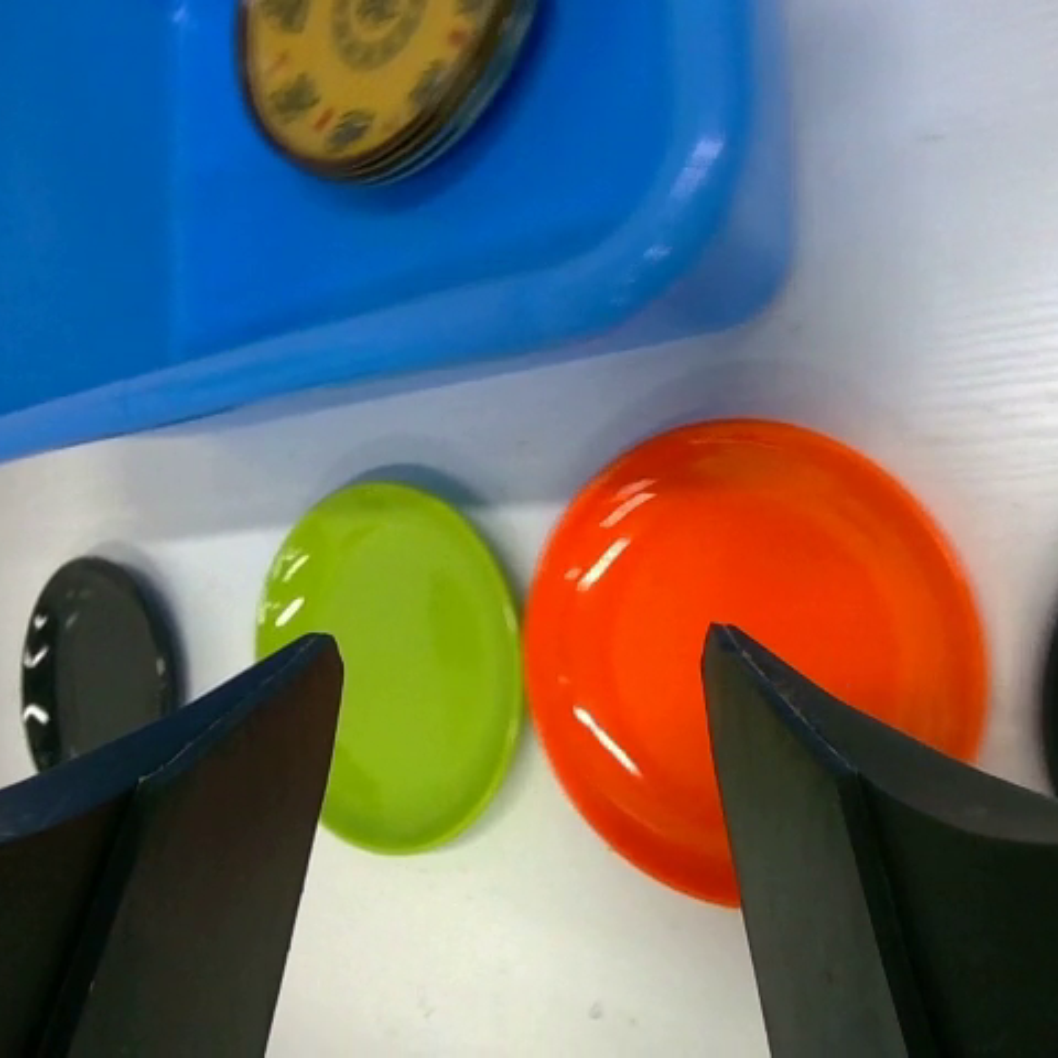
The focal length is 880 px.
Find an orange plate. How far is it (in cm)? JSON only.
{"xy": [754, 527], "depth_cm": 27.4}
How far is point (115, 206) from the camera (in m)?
0.437
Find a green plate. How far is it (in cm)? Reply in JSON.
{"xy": [386, 571], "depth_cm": 36.6}
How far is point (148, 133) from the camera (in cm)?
45.1
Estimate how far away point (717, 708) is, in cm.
14.0
